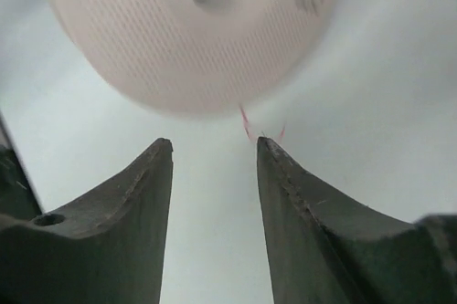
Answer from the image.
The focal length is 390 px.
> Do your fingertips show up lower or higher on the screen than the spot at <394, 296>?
higher
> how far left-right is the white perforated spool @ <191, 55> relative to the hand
1.4 cm left
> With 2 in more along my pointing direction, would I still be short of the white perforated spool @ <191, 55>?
yes
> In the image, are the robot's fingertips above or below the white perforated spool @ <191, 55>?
below
